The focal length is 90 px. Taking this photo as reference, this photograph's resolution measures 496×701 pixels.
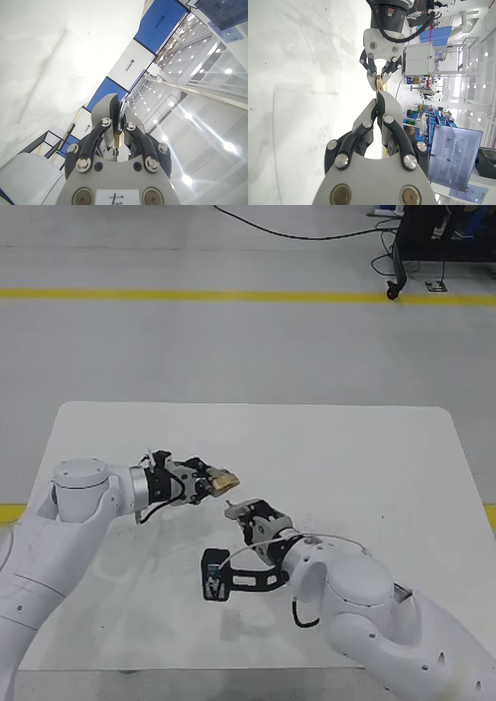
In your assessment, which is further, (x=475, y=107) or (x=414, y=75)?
(x=475, y=107)

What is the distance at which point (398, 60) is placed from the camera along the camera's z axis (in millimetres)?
182

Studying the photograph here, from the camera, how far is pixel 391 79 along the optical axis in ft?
8.271

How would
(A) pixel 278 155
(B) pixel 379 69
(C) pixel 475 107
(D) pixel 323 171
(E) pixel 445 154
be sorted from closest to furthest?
(A) pixel 278 155
(D) pixel 323 171
(B) pixel 379 69
(E) pixel 445 154
(C) pixel 475 107

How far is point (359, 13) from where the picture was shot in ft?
1.080

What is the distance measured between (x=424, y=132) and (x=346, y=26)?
11.434 ft

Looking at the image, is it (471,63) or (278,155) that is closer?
(278,155)

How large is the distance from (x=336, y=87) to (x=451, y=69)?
3.622 m

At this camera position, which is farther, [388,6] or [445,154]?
[445,154]

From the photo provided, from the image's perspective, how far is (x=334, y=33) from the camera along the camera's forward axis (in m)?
0.256

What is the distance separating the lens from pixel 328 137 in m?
0.267

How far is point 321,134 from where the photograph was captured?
247 mm

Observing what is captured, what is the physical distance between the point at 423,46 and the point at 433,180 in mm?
3566

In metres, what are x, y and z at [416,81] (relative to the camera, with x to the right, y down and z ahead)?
(1.702, -0.674, 3.662)

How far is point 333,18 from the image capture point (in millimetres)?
248

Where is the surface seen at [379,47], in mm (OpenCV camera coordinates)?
(10, -91, 160)

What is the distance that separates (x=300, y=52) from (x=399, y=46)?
21.2cm

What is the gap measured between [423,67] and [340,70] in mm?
3194

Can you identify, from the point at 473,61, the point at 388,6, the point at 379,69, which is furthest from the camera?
the point at 473,61

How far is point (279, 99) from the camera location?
6.70 inches

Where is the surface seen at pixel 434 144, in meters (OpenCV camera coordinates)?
(1.267, 0.960, 1.891)

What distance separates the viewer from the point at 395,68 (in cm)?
19.4

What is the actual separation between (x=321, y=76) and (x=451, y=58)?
3703 millimetres
